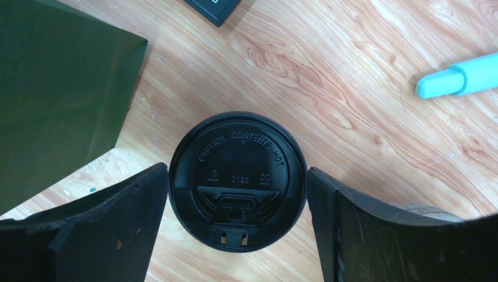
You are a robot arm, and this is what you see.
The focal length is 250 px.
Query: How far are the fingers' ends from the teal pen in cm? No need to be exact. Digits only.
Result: 24
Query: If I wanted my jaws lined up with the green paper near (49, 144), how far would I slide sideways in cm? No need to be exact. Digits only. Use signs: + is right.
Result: -11
